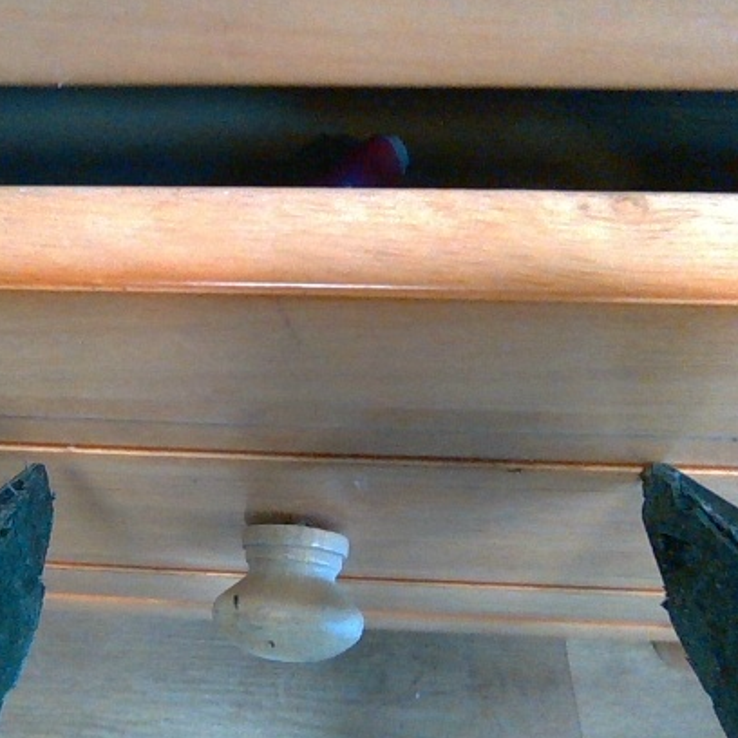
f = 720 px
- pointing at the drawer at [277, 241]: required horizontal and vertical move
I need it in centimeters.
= 0.8 to the left and 4.2 up
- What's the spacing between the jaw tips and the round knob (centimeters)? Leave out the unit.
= 2.6
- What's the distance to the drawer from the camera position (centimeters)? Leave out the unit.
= 6.8
